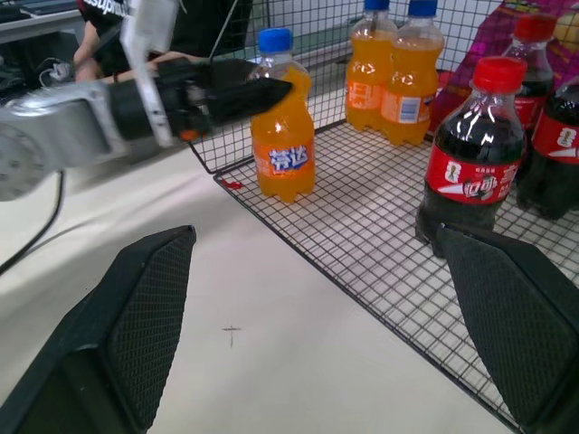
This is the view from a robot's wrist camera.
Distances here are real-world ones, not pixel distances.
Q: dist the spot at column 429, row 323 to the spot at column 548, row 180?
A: 7.0in
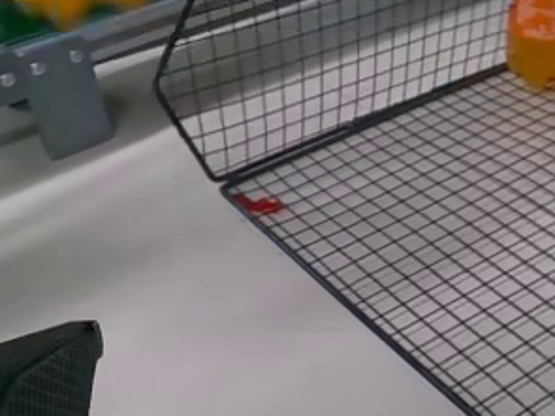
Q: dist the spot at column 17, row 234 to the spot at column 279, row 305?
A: 6.3in
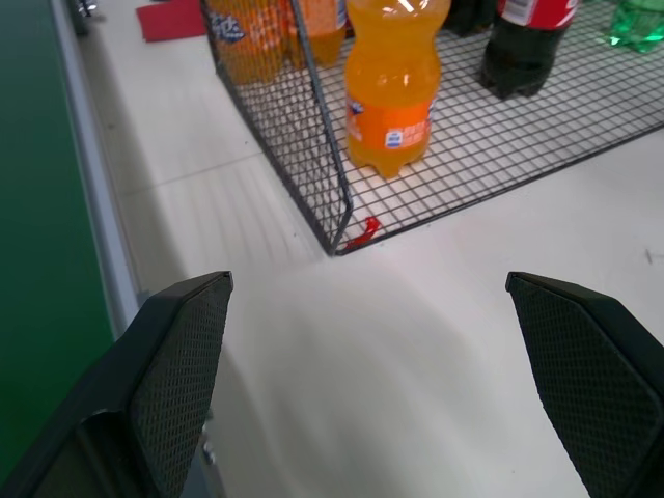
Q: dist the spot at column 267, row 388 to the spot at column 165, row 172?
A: 7.5in
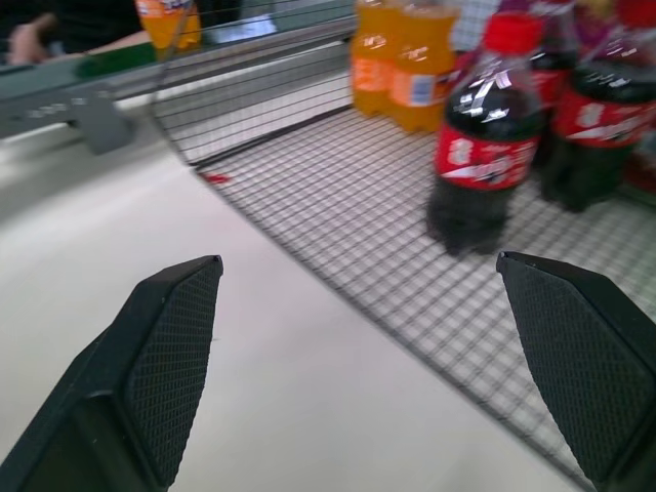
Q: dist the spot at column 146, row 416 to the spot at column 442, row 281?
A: 10.1in
